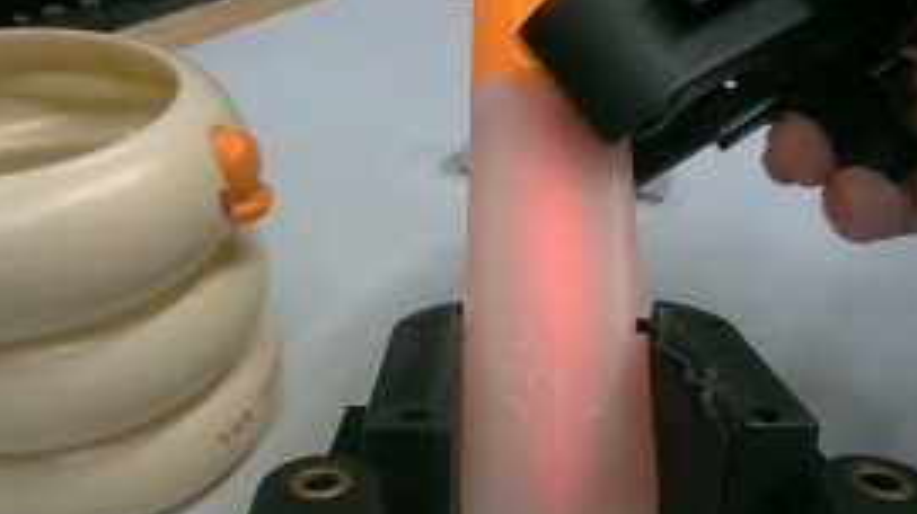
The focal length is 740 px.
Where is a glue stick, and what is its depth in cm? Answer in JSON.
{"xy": [560, 468], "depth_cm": 8.1}
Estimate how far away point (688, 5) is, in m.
0.094
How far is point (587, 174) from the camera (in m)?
0.095
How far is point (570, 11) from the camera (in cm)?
9.0
